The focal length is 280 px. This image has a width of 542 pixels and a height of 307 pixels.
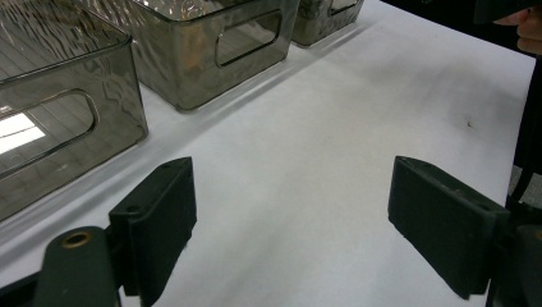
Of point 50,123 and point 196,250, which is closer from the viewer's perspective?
point 196,250

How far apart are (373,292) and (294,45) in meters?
0.280

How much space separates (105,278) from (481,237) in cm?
8.1

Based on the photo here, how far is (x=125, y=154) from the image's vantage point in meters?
0.194

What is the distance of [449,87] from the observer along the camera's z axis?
335mm

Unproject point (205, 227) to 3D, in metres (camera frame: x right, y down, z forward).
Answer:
(-0.040, 0.044, 0.169)

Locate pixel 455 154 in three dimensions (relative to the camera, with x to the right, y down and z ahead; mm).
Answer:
(169, 0, 252)

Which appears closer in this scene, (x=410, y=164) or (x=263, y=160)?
(x=410, y=164)

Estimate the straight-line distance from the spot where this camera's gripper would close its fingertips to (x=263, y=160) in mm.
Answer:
99

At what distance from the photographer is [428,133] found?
0.876ft

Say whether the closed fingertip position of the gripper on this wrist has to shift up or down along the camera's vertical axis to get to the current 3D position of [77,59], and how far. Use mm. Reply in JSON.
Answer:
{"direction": "up", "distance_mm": 53}

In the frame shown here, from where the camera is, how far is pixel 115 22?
0.704 feet

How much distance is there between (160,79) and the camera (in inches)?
8.63

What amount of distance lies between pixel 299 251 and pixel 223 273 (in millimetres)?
47

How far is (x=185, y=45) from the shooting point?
18.6cm

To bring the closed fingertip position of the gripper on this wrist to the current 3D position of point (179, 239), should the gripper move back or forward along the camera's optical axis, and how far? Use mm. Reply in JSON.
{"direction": "back", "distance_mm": 29}

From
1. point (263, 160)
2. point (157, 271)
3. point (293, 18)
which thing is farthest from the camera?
point (293, 18)

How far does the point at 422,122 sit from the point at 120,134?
26.9 centimetres

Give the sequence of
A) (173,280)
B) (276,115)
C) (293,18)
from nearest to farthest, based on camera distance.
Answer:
(173,280), (276,115), (293,18)

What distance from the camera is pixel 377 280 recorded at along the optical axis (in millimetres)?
163

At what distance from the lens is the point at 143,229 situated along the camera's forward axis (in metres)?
0.065

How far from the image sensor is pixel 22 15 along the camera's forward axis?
0.244 meters

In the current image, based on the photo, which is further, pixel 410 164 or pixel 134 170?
pixel 134 170

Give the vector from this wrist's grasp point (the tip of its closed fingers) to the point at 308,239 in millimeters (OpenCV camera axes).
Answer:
(14, 46, 60)

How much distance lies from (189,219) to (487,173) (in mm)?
264

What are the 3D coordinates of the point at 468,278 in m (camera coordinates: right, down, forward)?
(0.049, 0.031, 0.068)

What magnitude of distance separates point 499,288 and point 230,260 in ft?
0.410
